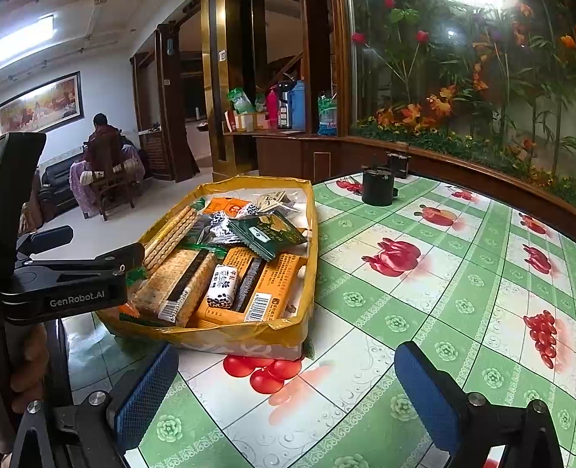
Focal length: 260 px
> Please tell me the depth of the black cup at [378, 186] as seen from the camera. A rough figure will do.
424 mm
> Tell me the distance from the viewpoint to the orange biscuit box at [264, 292]. A rough figure will do.
205 mm
> How much more distant from the viewpoint is point [437, 138] than the small white candy at [222, 285]? A rough figure will do.
905 mm
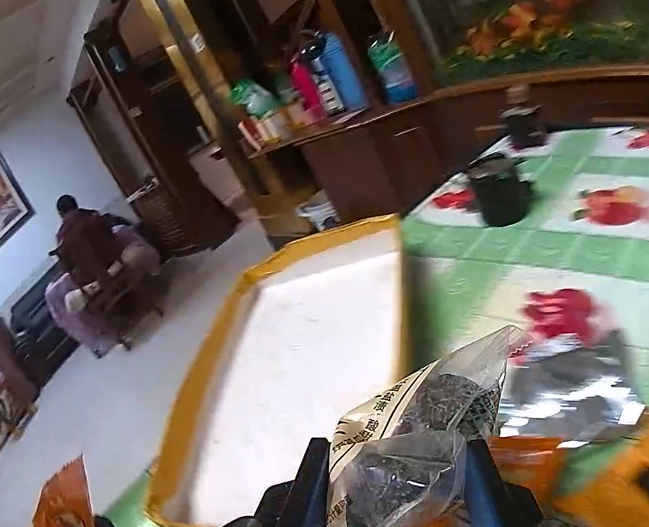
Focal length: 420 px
> Please tell me the depth of the black cup at [499, 192] as seen from the camera. A rough figure will do.
377 mm
> Tell me the distance from the viewpoint to point [168, 270]. A rough figure will do.
4049 mm
> How much more distant from the viewpoint is point [171, 368] than point [332, 134]? A rough figure will do.
723 mm
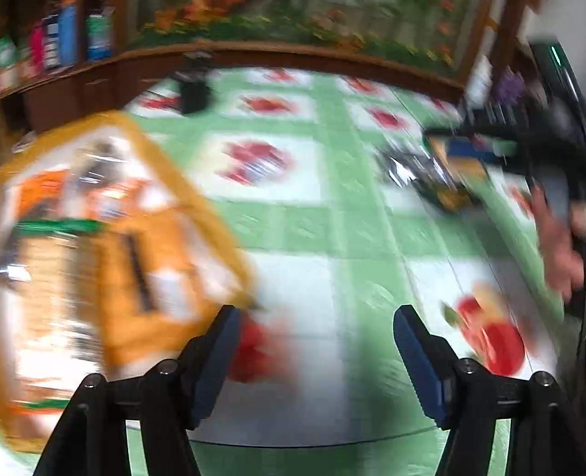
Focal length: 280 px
> Please tell me the depth of point [431, 66] as seen from the camera. A rough figure will do.
1119 mm
> Tell me the distance from the viewpoint to the bench at [330, 275]. A rough figure will do.
199 mm
> How much more distant from the viewpoint is point [316, 149] than point [343, 368]? A rough figure will do.
175 mm
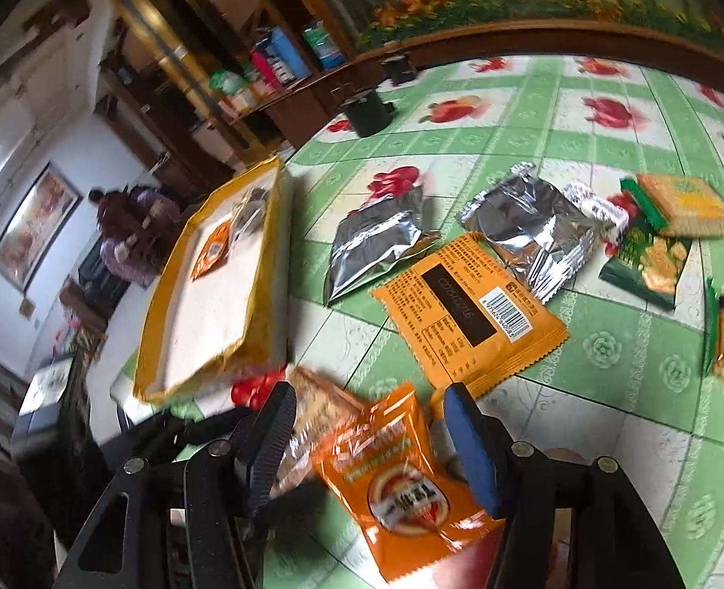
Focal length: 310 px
> Please tell me the depth of the small orange snack packet at [403, 483] as seen from the camera. A rough figure will do.
119 mm
> Tell me the distance from the viewpoint to the green fruit-print tablecloth at [624, 362]. A rough figure will do.
111 mm
